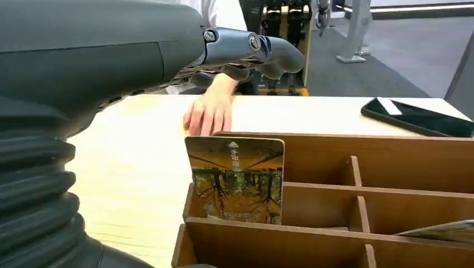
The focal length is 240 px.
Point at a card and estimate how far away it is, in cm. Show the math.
Position in the image: (235, 179)
Edge pixels: (192, 177), (283, 181)
Apparent size = sqrt((283 - 192)**2 + (181 - 177)**2) = 91 px
True size ~ 5.1 cm
Depth = focal length * true size / apparent size = 240 * 5.1 / 91 = 13.5 cm
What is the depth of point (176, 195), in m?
0.304
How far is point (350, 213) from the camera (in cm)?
13.5
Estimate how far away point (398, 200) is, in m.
0.127
